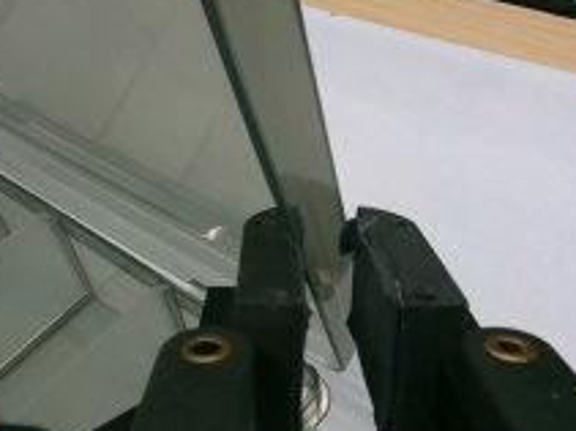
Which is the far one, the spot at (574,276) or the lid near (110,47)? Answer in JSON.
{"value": "spot at (574,276)"}
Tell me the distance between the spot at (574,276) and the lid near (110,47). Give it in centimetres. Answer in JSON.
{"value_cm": 16.7}
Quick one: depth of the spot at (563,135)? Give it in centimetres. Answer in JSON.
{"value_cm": 24.9}
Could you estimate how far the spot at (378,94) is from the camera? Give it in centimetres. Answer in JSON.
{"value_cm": 28.0}
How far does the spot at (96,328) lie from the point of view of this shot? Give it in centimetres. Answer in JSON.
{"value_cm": 19.4}
